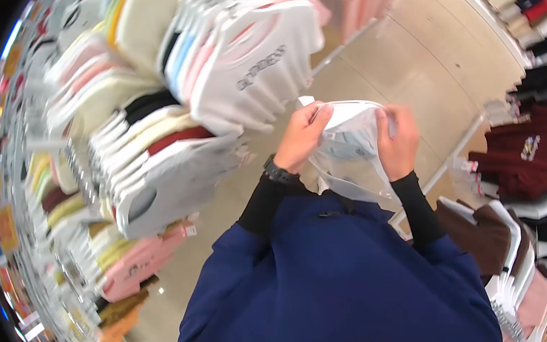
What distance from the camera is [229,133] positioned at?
61.3cm

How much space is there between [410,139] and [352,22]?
0.708 metres

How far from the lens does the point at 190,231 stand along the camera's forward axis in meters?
1.016

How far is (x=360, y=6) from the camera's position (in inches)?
23.61

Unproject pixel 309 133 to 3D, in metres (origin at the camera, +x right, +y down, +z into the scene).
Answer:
(0.054, -0.058, 0.329)

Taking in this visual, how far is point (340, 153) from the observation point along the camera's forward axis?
66.2 cm

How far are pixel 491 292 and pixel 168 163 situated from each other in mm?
851

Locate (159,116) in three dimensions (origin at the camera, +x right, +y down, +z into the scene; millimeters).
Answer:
(-304, -141, 505)

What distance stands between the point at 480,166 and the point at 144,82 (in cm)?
128.6

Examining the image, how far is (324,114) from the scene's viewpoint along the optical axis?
1.077 ft

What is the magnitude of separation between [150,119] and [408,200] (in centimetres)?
61.6

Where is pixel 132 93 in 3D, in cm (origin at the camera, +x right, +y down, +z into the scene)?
(-42.4, -22.3, 51.8)

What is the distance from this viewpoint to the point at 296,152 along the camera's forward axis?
1.087 feet

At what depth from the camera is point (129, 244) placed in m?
0.612

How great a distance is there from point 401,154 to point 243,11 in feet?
1.262

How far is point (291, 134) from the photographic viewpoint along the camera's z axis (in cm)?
33.9

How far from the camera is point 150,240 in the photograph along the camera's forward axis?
0.731m
